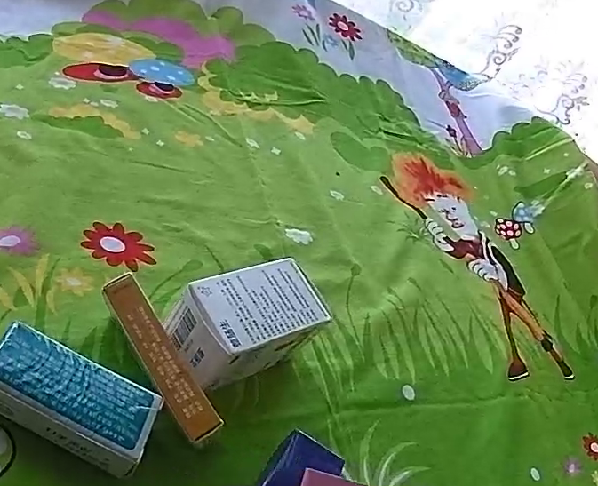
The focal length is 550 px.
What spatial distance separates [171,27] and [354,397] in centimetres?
37.3

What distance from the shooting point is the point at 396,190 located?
0.49m

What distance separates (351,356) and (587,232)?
1.174 ft

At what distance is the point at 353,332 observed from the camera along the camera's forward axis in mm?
329

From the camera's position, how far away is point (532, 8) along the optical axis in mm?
719

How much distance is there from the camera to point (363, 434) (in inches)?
11.12

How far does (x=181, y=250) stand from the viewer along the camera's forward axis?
30.6cm

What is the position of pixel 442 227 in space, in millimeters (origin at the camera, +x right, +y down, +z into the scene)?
(130, -16, 491)

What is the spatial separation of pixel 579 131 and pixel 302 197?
2.511 ft

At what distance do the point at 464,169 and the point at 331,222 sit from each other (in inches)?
10.65

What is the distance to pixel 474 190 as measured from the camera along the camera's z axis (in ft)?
1.92

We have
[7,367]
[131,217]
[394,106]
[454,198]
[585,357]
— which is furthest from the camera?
[394,106]

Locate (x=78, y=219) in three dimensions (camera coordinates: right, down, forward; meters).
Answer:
(-0.120, -0.017, 0.284)

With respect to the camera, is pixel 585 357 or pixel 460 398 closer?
pixel 460 398

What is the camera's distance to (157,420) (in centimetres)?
22.8

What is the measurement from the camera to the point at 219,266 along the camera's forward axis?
31.2 cm

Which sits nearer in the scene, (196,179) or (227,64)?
(196,179)

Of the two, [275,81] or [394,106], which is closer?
[275,81]

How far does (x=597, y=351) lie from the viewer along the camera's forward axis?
47.2 centimetres

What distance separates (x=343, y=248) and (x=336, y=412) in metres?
0.13

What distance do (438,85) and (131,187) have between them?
475mm

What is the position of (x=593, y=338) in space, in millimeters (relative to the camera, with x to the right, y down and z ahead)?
(290, 84, 481)

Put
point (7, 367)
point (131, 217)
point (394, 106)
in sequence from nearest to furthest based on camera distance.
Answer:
point (7, 367)
point (131, 217)
point (394, 106)
